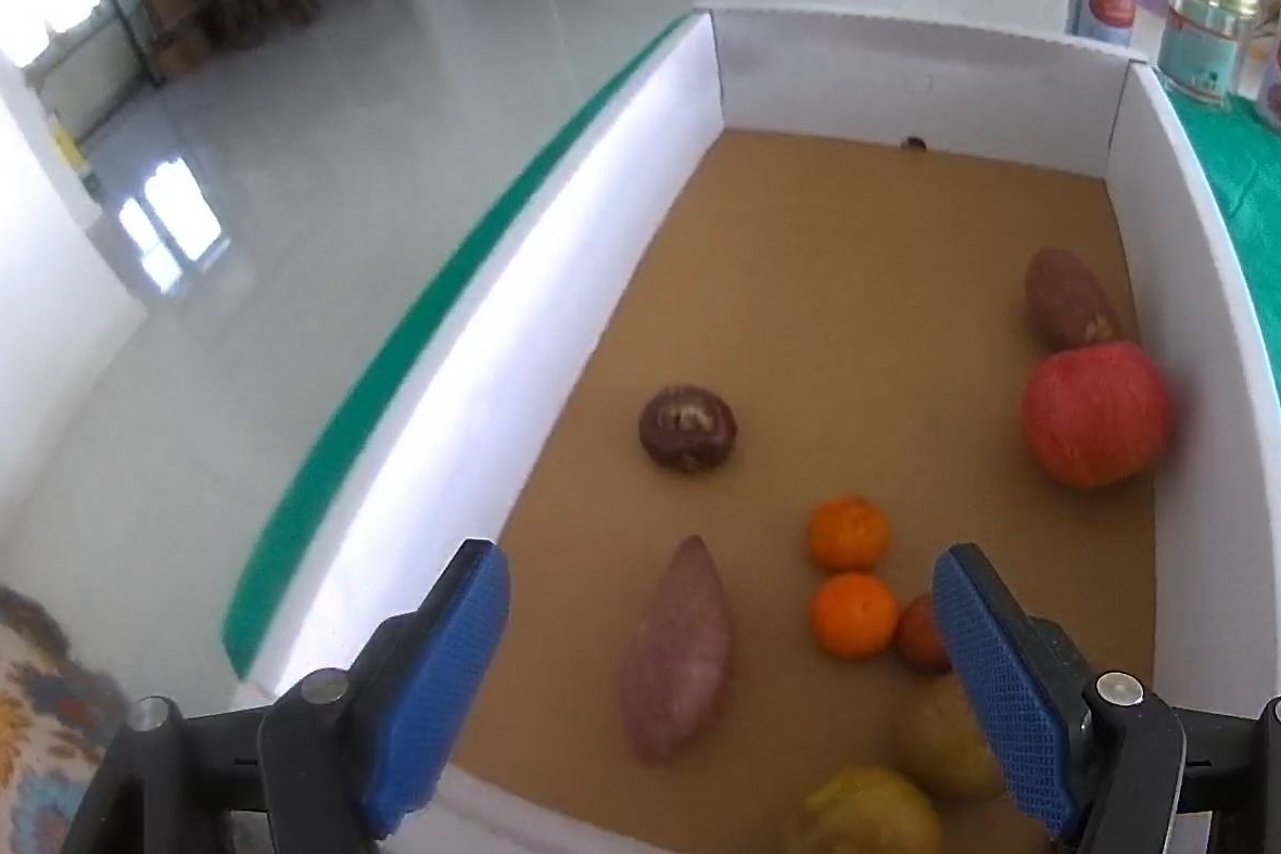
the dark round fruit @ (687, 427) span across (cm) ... 4.2
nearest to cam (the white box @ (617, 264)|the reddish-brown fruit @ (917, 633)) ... reddish-brown fruit
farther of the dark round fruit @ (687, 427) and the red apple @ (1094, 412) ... dark round fruit
